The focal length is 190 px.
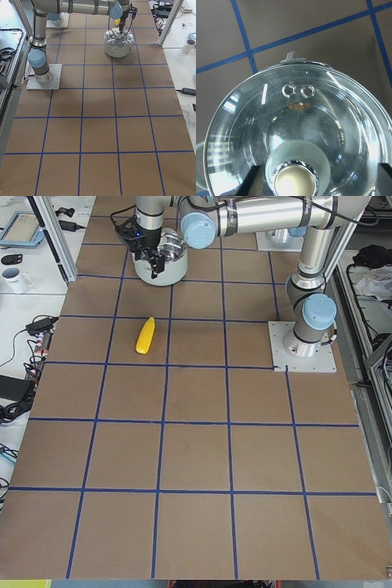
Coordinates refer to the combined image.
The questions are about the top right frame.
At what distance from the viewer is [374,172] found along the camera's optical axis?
9.58 inches

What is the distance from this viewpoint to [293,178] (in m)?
0.168

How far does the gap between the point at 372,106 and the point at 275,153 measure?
12.4 centimetres

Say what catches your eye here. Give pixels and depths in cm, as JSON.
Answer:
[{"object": "knob", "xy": [295, 181], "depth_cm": 16.8}]

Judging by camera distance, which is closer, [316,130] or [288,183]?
[288,183]

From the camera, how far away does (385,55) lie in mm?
341

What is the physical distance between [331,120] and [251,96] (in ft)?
0.426

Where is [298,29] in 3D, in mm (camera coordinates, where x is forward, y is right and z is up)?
(358, 8, 130)

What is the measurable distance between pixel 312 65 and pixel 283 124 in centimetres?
12.3

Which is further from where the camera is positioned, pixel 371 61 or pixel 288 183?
pixel 371 61

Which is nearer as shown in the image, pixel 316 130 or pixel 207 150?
pixel 207 150

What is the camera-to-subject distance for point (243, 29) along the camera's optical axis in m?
0.371

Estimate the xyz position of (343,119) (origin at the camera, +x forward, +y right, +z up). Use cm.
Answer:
(28.4, 7.5, -3.2)

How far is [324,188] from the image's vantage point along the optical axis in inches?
7.42

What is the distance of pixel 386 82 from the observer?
0.343 m

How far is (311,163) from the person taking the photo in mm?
179

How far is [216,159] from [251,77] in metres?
0.120

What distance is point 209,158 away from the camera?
0.249 metres
